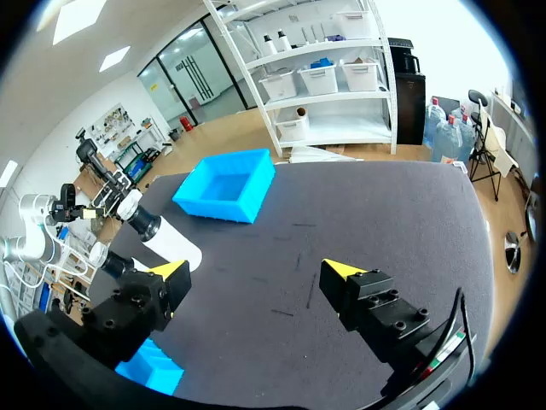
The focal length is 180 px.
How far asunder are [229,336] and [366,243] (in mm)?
273

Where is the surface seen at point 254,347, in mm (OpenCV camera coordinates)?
(-13, 224, 206)

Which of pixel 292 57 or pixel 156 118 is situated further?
pixel 156 118

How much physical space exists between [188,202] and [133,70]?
5448mm

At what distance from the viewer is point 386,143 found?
1309 millimetres

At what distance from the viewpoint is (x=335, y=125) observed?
5.013 feet

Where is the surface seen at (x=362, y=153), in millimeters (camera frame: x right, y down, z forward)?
(864, -405, 1368)

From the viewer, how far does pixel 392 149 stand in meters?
1.207

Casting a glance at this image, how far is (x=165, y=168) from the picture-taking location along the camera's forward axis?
9.969ft

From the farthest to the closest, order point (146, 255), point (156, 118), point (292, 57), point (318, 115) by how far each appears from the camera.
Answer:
point (156, 118)
point (318, 115)
point (292, 57)
point (146, 255)

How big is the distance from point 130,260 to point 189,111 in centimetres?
448.4

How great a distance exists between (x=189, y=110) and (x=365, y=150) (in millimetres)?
4004

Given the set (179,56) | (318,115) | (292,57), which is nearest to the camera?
(292,57)

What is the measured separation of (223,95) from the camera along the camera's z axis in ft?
10.762

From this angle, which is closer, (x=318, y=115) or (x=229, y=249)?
(x=229, y=249)

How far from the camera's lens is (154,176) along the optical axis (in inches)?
120.05

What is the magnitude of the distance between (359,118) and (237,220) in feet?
5.629

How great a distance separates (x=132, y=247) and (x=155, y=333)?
13.76 inches

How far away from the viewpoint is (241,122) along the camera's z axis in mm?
3019

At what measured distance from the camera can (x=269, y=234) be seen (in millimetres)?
344

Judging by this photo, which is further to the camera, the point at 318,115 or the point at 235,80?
the point at 235,80

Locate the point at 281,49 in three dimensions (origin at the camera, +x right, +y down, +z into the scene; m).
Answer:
(0.152, -1.200, 1.060)

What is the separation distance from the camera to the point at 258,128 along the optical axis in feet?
8.438
